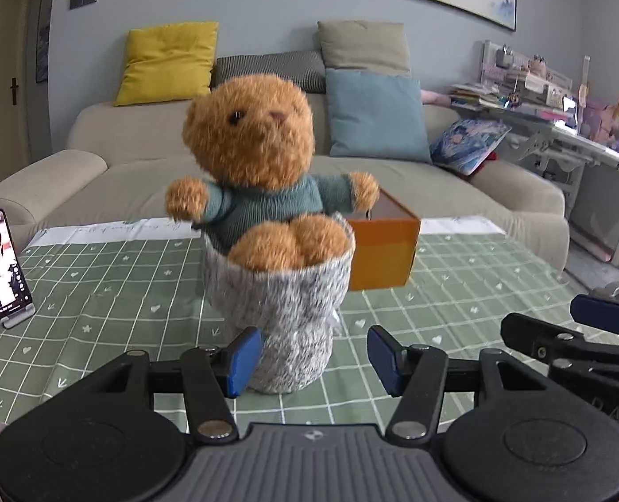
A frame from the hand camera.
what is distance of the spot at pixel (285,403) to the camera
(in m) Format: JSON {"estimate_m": 0.304}
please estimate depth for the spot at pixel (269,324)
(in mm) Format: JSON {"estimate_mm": 251}
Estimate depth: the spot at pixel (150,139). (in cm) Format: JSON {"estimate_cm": 119.8}
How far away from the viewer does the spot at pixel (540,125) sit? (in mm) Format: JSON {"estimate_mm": 1004}
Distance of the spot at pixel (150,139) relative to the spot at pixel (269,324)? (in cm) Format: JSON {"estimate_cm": 124.9}
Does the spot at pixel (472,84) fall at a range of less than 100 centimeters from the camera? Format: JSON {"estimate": false}
